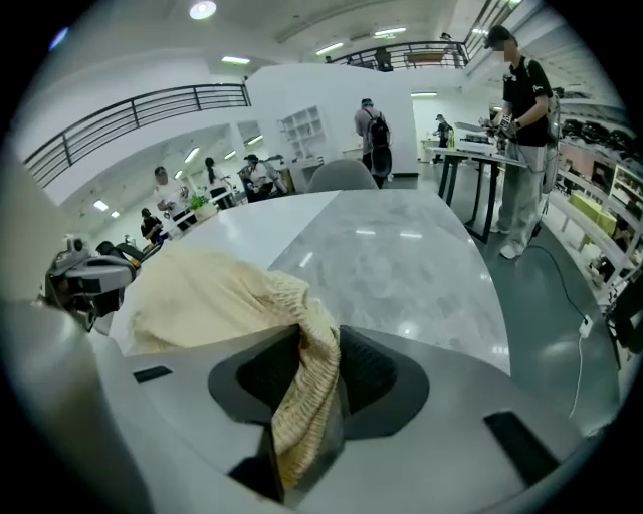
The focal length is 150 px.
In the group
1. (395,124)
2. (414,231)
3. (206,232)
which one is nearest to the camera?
(414,231)

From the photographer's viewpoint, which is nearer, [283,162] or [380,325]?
[380,325]

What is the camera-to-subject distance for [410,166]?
2697 millimetres

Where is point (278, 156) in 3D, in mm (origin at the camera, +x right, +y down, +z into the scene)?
(-1159, -2663, 3625)

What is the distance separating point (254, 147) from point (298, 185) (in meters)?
3.98

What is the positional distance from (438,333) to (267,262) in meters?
0.22

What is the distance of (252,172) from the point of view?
2686mm

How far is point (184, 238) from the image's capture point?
0.56 meters

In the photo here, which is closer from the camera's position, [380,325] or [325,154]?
[380,325]

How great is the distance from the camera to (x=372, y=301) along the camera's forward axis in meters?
0.13

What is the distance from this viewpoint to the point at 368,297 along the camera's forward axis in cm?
13.5

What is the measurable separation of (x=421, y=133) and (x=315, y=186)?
544.6cm

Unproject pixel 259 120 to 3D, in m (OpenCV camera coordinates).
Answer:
(-1.752, -3.780, 3.301)

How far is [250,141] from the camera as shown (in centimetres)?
515.9

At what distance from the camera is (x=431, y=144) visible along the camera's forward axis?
3.45 metres

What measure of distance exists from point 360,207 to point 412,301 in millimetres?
219

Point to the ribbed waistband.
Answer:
(305, 402)

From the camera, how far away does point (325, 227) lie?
0.26 m
